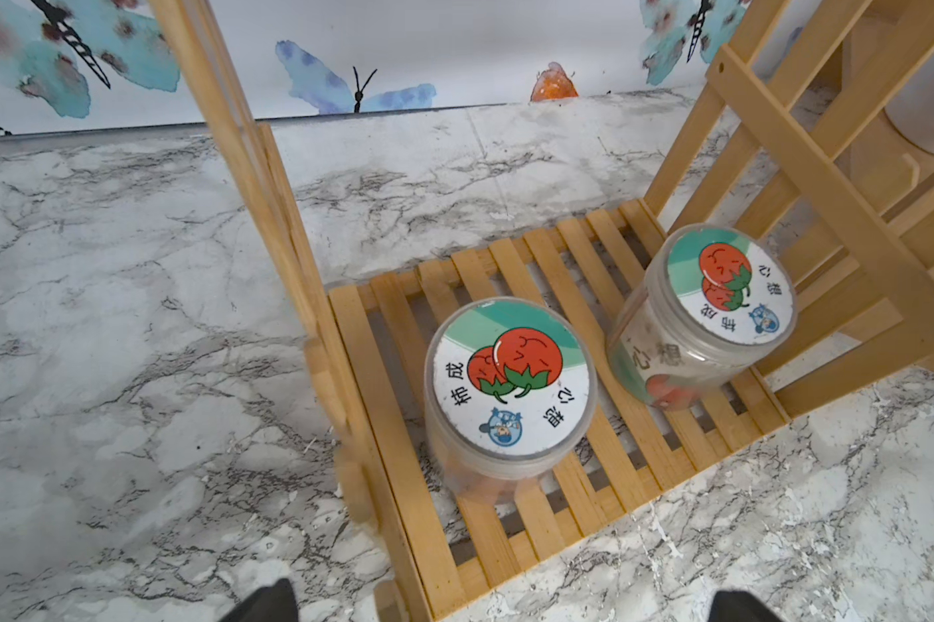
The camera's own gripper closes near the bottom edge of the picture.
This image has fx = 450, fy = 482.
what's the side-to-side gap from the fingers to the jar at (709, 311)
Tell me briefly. About 11.2 centimetres right.
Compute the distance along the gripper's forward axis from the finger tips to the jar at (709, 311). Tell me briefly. 16.3 centimetres or so.
